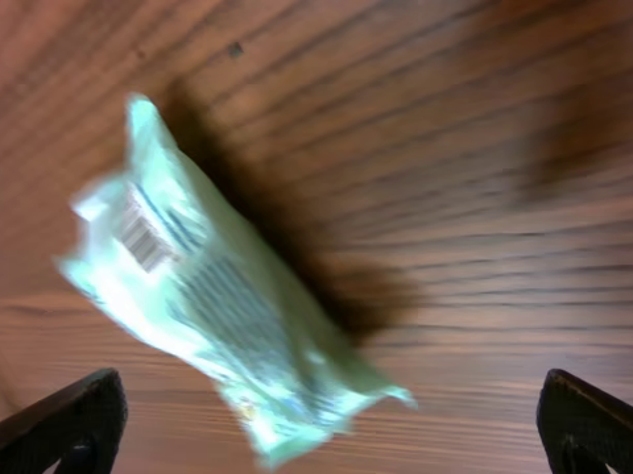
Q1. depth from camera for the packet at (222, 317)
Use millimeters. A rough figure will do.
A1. The depth of the packet at (222, 317) is 126 mm.

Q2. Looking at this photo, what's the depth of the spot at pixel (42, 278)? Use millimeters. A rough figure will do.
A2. The spot at pixel (42, 278) is at a depth of 214 mm.

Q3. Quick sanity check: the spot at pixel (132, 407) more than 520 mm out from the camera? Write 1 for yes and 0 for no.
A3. 0

